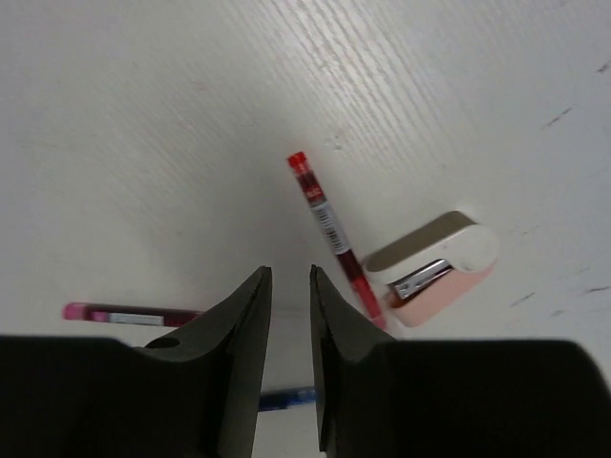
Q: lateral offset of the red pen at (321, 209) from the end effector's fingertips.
1.4 centimetres to the right.

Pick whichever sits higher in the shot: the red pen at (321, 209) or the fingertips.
The red pen at (321, 209).

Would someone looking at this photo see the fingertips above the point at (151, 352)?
Yes.

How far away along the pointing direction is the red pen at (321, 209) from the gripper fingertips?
Approximately 5.5 centimetres.

